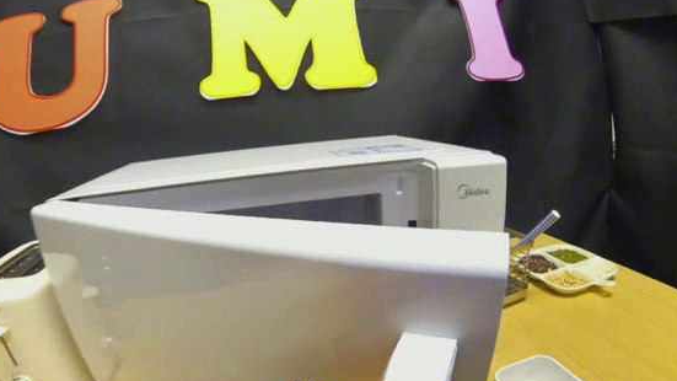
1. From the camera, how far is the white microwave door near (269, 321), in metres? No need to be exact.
0.15 m
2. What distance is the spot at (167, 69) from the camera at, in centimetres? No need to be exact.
64 cm
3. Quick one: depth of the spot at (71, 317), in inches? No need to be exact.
10 in
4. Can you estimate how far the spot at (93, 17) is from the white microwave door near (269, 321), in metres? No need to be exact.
0.74 m
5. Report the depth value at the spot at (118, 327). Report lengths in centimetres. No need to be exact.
21 cm
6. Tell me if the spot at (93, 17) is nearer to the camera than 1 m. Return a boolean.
True
